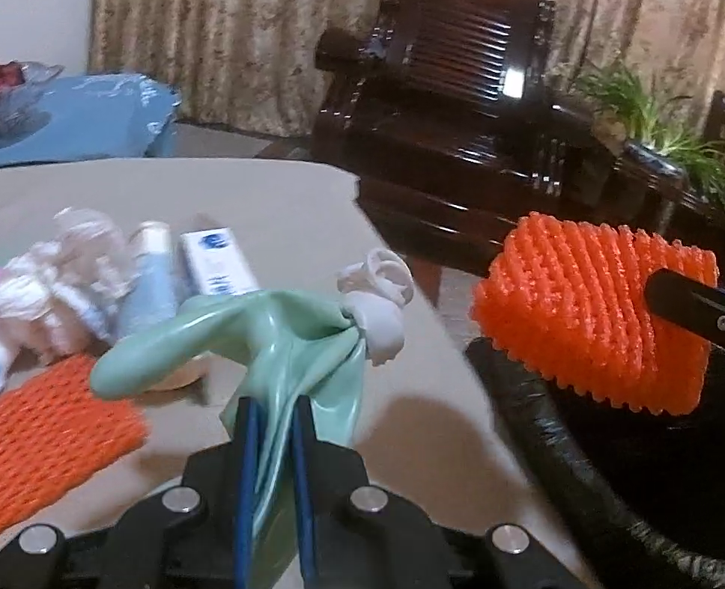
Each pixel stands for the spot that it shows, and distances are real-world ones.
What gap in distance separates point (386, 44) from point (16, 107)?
1.50 metres

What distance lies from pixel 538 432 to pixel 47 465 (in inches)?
10.34

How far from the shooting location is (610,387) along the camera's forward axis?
0.516ft

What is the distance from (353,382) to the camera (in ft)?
0.43

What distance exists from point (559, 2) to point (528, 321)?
82.53 inches

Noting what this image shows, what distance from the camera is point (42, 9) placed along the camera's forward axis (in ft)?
4.88

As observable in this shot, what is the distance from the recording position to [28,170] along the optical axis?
0.42 metres

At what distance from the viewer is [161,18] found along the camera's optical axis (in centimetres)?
186.7

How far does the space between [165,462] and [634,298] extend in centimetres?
22.9

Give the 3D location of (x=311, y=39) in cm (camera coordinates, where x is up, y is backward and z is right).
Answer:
(119.3, -191.7, -19.2)

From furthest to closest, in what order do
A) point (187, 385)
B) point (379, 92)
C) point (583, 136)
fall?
point (379, 92)
point (583, 136)
point (187, 385)

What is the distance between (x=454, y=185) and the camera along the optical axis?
4.347ft

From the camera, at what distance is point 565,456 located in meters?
0.23

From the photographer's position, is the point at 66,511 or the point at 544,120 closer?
the point at 66,511

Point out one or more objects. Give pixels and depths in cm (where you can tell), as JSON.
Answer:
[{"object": "white crumpled wad", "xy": [59, 289], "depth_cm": 20.6}, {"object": "mint-green rubber glove", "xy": [270, 356]}, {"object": "pale blue tube", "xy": [150, 281], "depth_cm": 21.8}, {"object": "black bin", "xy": [667, 483]}]

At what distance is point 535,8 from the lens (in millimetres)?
1509

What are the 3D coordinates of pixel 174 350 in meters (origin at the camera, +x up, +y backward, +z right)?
(-0.016, -0.120, -0.052)

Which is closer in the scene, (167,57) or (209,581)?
(209,581)
